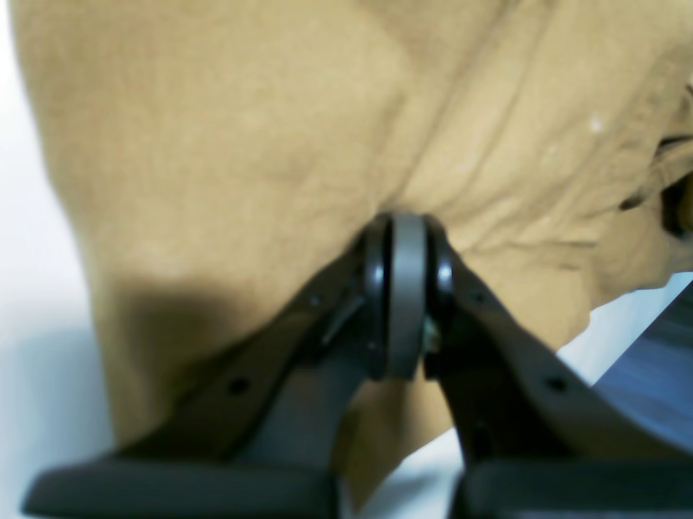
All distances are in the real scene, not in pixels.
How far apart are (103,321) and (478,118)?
121 mm

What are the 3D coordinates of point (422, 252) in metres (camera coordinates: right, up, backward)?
(0.019, 0.002, -0.096)

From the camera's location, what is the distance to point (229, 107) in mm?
94

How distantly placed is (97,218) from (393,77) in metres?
0.080

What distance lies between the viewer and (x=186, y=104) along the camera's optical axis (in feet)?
0.300

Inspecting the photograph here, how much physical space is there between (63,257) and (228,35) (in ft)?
0.197

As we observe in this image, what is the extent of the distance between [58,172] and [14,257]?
0.064 ft

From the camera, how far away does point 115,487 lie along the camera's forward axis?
42mm

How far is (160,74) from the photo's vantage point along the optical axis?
8.9 centimetres

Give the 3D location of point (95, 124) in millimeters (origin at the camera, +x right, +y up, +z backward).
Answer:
(-50, 27, -87)

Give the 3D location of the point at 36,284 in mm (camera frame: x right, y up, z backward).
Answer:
(-65, -5, -92)

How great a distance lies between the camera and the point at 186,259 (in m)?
0.094

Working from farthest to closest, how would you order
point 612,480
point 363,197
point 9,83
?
point 363,197 > point 9,83 > point 612,480

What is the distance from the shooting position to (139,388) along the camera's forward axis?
0.097m

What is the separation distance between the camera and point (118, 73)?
8.6cm

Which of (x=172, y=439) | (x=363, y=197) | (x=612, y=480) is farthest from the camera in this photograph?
(x=363, y=197)

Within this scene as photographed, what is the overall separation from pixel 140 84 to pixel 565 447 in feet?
0.335

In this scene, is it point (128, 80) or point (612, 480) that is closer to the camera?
point (612, 480)

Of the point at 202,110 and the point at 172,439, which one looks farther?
the point at 202,110

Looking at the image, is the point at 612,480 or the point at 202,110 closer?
the point at 612,480

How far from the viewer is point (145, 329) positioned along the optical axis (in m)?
0.095

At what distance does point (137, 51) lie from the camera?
86 mm

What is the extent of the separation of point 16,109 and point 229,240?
0.044m
